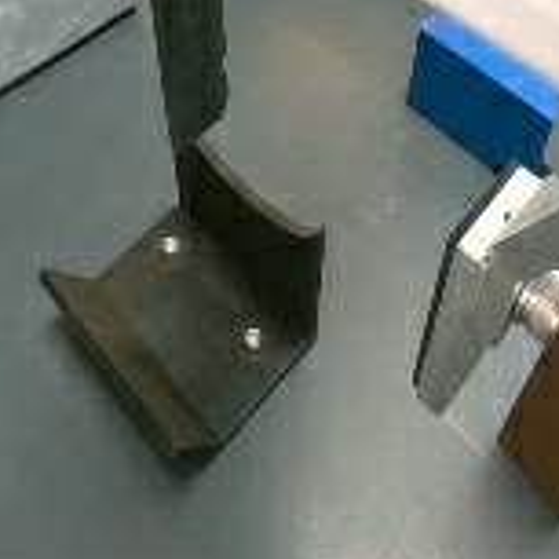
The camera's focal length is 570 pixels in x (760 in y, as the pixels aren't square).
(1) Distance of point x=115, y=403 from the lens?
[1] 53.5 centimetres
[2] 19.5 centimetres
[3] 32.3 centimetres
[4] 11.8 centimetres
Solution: 3
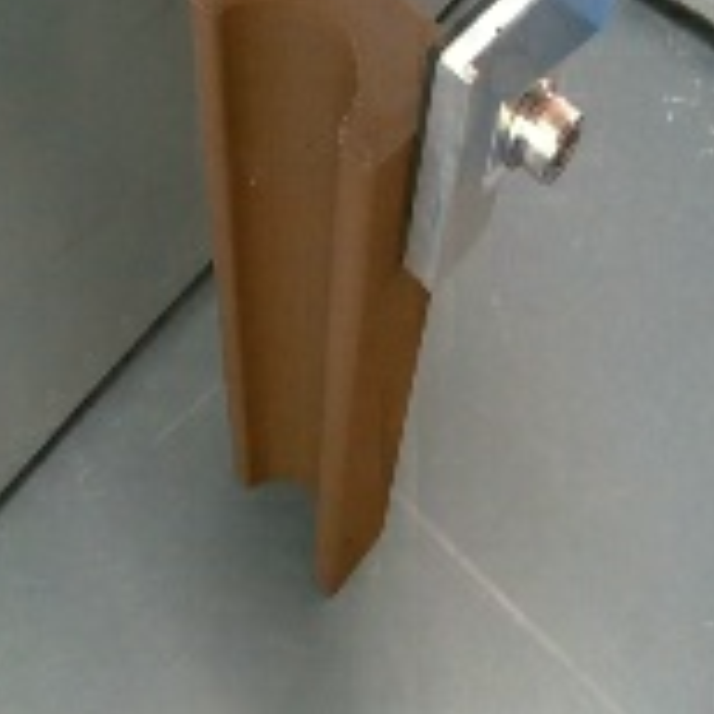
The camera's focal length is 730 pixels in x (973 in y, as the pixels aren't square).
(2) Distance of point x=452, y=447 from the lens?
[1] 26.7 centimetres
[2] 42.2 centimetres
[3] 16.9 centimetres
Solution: 1
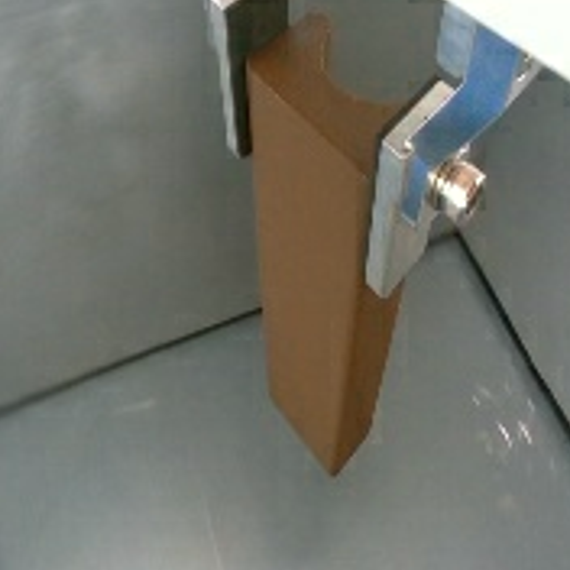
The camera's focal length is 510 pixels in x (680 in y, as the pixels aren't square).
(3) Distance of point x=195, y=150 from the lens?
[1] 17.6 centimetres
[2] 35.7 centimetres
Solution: 2
